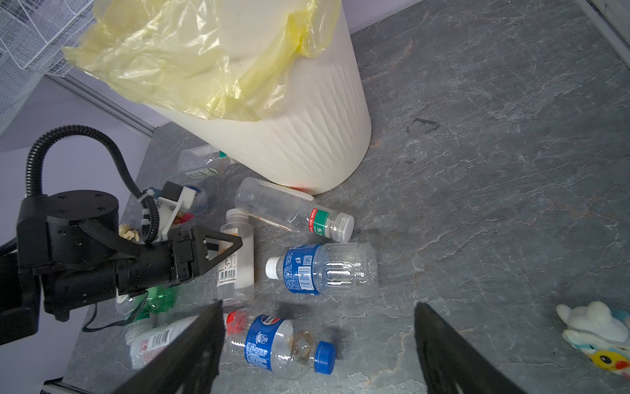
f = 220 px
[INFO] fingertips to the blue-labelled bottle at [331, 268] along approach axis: 140 mm.
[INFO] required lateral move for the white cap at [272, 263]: Left.
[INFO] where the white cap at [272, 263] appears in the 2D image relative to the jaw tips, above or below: Above.
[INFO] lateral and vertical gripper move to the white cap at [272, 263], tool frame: Left by 67 mm, down by 155 mm.
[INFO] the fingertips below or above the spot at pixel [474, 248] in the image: Below.
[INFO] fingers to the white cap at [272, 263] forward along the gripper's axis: 190 mm.
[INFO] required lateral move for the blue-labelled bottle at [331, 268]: Right.
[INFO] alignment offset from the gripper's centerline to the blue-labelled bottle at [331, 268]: Right by 18 mm, down by 116 mm.
